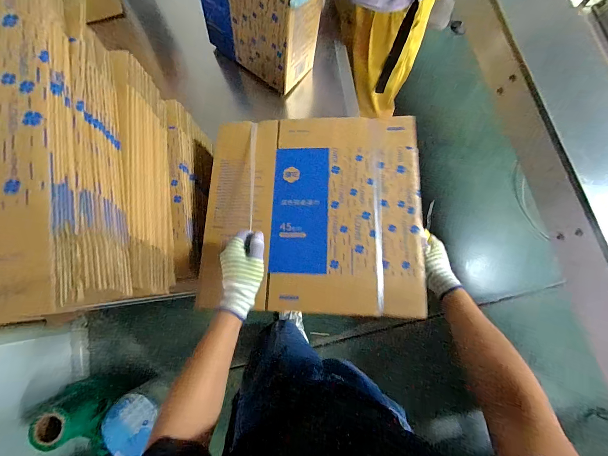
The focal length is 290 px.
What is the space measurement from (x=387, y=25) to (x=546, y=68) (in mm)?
892

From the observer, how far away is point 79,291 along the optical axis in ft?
0.94

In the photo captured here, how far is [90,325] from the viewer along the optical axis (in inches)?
58.06

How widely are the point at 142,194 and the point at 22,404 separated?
1359 millimetres

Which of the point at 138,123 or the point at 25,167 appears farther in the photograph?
the point at 138,123

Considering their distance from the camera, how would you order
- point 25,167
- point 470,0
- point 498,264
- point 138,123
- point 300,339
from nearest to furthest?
1. point 25,167
2. point 138,123
3. point 300,339
4. point 470,0
5. point 498,264

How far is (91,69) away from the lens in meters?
0.41

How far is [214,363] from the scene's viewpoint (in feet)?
1.31

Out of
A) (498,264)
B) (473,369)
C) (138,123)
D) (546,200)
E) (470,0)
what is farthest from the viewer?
(498,264)

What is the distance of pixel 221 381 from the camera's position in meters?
0.41

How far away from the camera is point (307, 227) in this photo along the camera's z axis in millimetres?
545

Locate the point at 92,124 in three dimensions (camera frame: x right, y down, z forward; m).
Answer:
(-0.279, -0.137, 0.383)

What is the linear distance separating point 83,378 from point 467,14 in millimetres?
2623

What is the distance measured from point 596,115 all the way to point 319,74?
1.01m

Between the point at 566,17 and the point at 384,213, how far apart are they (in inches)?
53.89

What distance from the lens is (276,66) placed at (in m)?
0.77

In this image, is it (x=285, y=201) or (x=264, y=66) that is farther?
(x=264, y=66)

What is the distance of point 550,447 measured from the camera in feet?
0.99

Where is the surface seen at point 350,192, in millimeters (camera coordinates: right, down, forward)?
(88, -68, 549)

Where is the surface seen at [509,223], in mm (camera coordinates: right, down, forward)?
(1187, -27, 1669)

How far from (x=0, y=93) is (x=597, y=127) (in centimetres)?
154.7

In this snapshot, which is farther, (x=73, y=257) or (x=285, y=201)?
(x=285, y=201)

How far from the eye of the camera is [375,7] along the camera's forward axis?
0.82m
